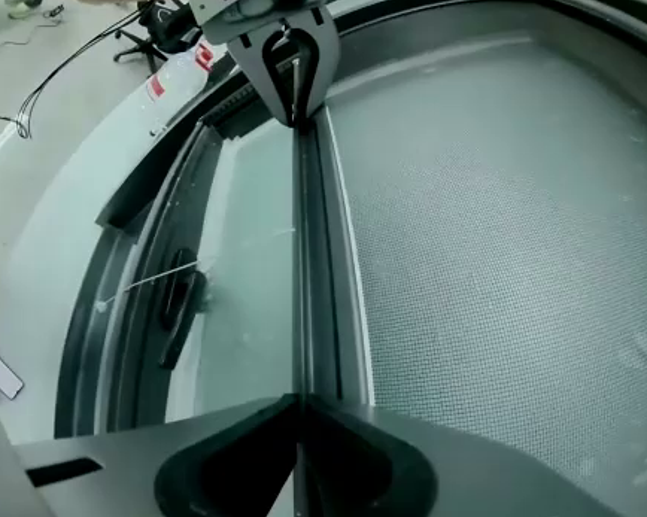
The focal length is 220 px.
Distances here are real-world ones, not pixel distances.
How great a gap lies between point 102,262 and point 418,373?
3.417ft

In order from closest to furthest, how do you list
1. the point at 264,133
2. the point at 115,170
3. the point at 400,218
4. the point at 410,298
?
the point at 410,298
the point at 400,218
the point at 264,133
the point at 115,170

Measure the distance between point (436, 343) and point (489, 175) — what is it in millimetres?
168

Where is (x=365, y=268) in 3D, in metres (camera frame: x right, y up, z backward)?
(0.039, -0.009, -0.203)

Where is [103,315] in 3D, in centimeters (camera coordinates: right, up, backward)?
(-79.3, -18.5, -57.9)

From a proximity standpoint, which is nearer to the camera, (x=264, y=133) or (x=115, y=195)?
(x=264, y=133)

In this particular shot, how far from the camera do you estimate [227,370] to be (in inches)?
8.33

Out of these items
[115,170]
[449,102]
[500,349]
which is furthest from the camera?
[115,170]

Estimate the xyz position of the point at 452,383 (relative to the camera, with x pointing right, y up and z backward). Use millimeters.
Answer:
(92, -84, -133)

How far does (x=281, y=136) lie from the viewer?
399 mm

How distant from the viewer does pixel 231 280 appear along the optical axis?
0.894ft

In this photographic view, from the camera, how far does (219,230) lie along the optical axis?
1.116 ft

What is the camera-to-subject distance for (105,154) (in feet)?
2.342

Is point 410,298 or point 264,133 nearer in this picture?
point 410,298

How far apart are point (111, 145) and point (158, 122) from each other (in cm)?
30.3

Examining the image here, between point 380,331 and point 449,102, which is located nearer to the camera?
point 380,331

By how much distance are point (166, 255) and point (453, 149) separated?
38.5 cm

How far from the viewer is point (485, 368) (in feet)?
0.421

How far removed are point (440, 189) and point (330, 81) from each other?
147 millimetres

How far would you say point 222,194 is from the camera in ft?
1.271

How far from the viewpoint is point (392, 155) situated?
0.836 feet

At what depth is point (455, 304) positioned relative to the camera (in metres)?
0.158

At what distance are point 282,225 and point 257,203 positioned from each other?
0.081 metres
